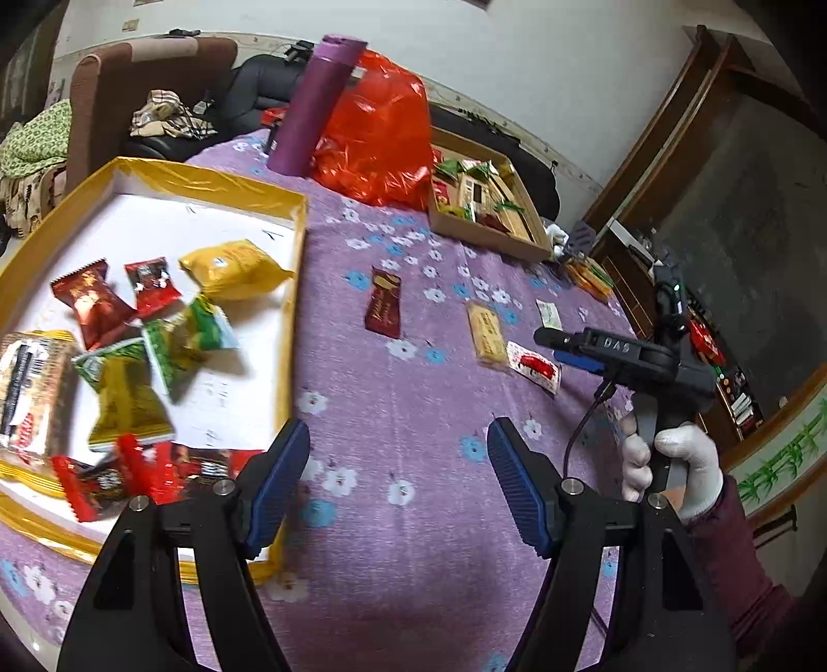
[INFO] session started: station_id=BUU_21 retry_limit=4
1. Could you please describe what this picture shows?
The picture shows black gripper jaws in the foreground, wrapped snacks both in boxes and lying loose on a floral cloth, a purple bottle, a red plastic bag, and a gloved hand holding another black device on the right.
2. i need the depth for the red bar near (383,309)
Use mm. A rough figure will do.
283
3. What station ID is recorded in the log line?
The recorded station ID is BUU_21.
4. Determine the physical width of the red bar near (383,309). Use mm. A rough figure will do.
30
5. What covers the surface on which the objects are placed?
The surface is covered with a purple cloth that has a white and blue floral pattern.
